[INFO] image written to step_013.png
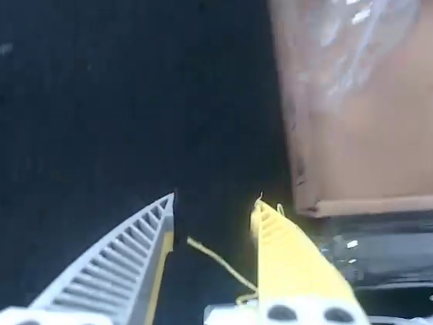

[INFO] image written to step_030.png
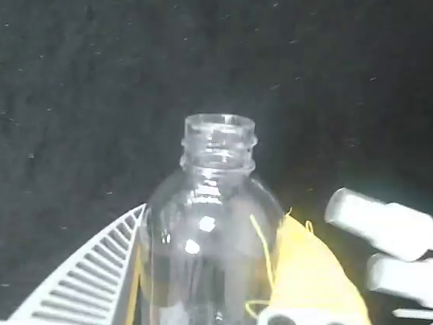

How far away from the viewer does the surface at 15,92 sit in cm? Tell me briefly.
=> Around 18.1 cm.
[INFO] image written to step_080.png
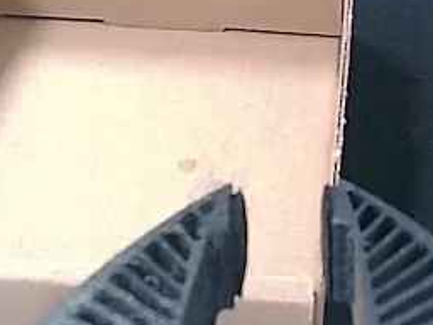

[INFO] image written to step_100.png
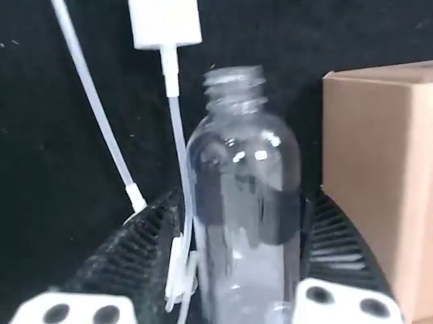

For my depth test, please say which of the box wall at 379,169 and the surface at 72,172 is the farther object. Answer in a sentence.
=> That's the surface at 72,172.
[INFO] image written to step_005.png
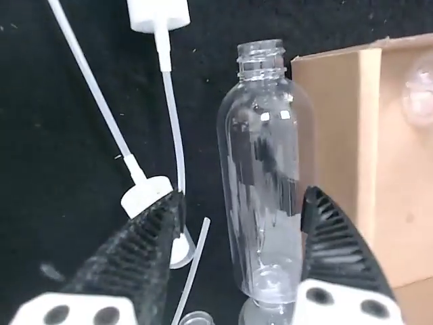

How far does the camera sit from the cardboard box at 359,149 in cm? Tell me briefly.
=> Approximately 11.1 cm.
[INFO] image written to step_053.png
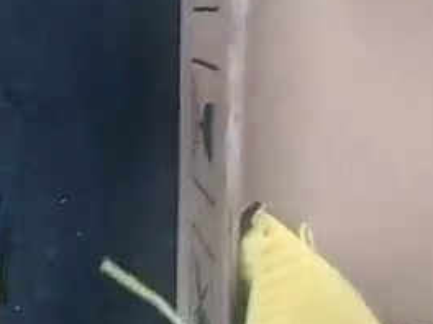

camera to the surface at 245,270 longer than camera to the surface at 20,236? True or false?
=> False
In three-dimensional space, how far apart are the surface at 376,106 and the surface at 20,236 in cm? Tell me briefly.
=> Just about 8.0 cm.
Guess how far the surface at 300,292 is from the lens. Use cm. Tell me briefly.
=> 11.5 cm, roughly.
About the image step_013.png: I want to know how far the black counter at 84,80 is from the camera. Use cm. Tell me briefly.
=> Depth: 23.1 cm.
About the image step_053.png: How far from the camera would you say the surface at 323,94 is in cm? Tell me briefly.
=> 16.4 cm from the camera.
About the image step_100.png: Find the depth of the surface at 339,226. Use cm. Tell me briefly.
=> Maybe 10.5 cm.
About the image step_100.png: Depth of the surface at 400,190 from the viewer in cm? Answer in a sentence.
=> I'd say 9.3 cm.
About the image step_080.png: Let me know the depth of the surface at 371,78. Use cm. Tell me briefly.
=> 29.7 cm from the camera.
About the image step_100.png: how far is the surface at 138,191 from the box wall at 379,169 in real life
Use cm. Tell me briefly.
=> Approximately 9.4 cm.
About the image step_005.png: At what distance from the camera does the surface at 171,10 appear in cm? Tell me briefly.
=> Roughly 11.9 cm from the viewpoint.
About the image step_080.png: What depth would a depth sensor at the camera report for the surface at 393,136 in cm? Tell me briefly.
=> Roughly 27.9 cm from the viewpoint.
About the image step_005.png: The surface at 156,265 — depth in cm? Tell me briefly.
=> 9.8 cm or so.
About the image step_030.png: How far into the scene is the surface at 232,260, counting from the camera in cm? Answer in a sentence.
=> I'd estimate 9.8 cm.
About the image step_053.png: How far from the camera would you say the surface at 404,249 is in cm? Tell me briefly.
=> 17.3 cm or so.
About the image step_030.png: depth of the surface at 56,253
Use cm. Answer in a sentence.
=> Its depth is about 18.4 cm.
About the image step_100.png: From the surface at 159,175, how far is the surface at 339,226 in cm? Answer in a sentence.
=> The distance is about 7.5 cm.
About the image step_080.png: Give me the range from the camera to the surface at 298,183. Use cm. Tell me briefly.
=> Roughly 28.6 cm.
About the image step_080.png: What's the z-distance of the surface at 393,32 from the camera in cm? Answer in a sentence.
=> The surface at 393,32 sits about 30.9 cm away.
